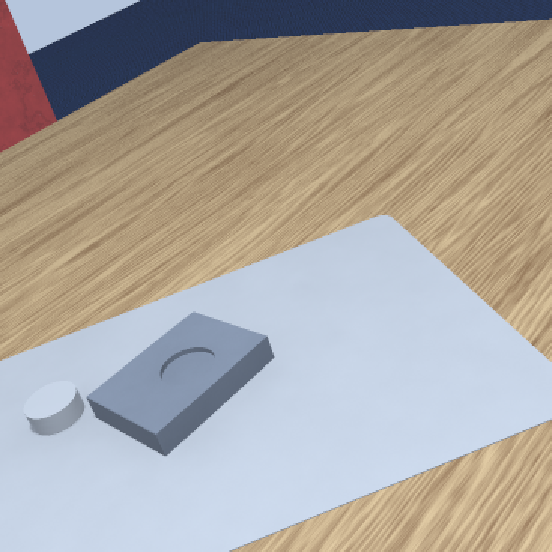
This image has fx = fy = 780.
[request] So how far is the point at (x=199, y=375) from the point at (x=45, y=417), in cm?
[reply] 9
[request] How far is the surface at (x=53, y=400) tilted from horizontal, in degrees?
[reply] 0
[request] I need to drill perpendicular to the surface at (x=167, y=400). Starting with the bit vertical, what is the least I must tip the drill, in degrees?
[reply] 0
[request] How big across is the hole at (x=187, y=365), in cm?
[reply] 3
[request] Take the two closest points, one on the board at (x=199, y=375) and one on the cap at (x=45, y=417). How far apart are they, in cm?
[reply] 1
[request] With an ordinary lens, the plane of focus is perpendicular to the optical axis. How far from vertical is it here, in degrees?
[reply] 30
